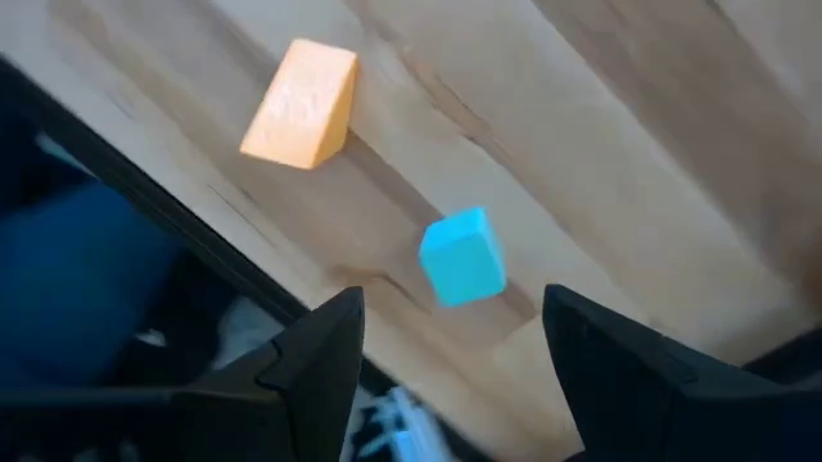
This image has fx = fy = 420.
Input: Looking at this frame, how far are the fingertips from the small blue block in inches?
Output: 2.5
